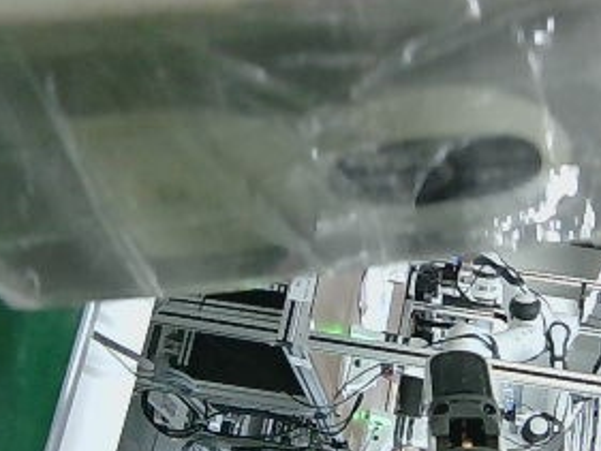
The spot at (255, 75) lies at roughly 12.5 cm from the camera.
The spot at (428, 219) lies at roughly 15.6 cm from the camera.
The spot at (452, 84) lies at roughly 12.8 cm from the camera.
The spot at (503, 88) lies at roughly 12.9 cm from the camera.
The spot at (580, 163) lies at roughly 14.4 cm from the camera.
